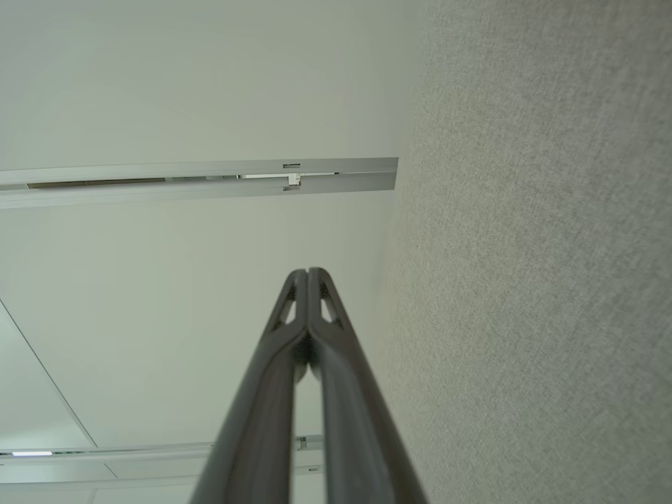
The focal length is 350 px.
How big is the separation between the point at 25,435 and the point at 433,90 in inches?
61.34

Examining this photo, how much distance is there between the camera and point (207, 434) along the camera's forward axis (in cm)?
115.5

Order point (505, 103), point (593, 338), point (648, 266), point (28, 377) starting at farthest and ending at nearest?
point (28, 377) > point (505, 103) > point (593, 338) > point (648, 266)

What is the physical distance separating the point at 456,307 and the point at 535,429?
94 millimetres

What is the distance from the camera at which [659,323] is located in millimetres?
132

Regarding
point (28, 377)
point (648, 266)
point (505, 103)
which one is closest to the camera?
point (648, 266)

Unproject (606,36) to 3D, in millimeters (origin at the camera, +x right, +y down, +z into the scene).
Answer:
(107, -86, 143)

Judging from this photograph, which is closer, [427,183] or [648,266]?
[648,266]

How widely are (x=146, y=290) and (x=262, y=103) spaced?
1.742 ft

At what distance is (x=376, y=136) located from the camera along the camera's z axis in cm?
69.6

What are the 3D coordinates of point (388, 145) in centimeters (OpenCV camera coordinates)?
(10.4, -21.3, 70.9)

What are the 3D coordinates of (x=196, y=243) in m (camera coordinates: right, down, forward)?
(-0.320, -0.018, 0.765)

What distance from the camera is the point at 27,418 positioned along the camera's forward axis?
0.987 metres

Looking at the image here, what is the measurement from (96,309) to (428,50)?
91.4cm

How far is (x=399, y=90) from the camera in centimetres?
65.4

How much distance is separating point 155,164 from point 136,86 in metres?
0.145

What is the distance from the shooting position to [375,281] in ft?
2.936

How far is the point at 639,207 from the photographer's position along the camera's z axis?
136 mm

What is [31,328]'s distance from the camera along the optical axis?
0.810 meters

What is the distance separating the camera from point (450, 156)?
271mm

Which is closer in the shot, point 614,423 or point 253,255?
point 614,423

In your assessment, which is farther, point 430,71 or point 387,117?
point 387,117

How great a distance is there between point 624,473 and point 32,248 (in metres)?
0.980
